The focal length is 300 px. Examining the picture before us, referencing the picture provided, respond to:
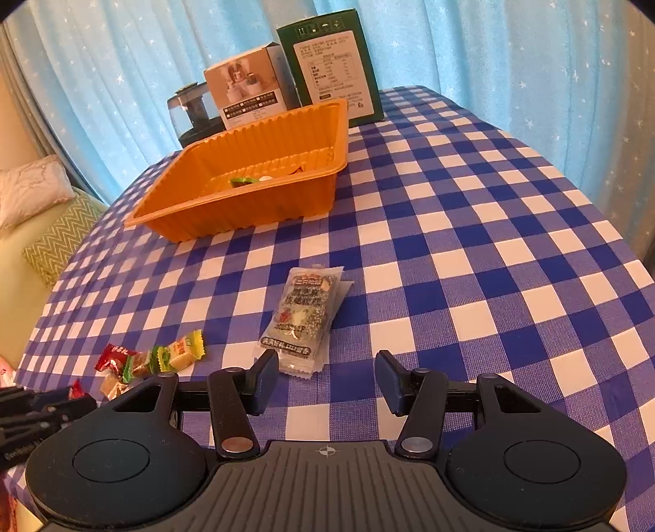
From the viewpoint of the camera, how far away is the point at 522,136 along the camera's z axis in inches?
25.19

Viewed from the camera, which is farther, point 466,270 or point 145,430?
point 466,270

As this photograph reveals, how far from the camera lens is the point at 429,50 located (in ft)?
1.790

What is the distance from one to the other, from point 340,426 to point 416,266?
0.132 meters

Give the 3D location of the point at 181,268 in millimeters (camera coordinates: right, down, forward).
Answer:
(-163, -17, 319)

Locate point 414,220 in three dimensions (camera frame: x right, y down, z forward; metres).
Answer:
(0.080, -0.057, 0.269)

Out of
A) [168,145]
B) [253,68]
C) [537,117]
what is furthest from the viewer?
[168,145]

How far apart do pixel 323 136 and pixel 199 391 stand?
15.80 inches

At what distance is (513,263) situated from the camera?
0.672 feet

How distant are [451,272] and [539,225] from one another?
104 mm

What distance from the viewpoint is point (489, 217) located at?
245 millimetres

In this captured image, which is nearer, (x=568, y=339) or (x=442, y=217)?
(x=568, y=339)

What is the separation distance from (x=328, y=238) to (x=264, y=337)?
0.403 feet

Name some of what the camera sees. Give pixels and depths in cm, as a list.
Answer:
- grey packet [305,315]: 20.2 cm

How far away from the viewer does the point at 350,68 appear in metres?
0.391

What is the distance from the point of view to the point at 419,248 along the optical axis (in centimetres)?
24.3

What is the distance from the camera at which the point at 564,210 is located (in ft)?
0.732

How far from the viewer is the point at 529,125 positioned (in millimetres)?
603
